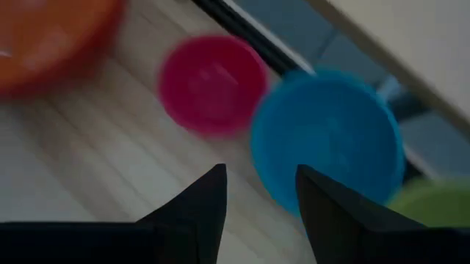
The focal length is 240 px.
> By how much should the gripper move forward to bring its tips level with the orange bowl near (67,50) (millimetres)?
104 mm from the fingertips.
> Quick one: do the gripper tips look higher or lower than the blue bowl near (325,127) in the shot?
The gripper tips are lower in the shot.
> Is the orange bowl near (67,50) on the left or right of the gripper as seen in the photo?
The answer is left.
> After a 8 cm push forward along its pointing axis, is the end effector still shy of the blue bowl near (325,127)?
Yes.
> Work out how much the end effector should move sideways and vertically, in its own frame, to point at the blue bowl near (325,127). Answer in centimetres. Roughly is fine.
Go 9 cm right and 3 cm down.
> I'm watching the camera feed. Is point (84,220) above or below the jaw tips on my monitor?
In the frame, point (84,220) is below the jaw tips.
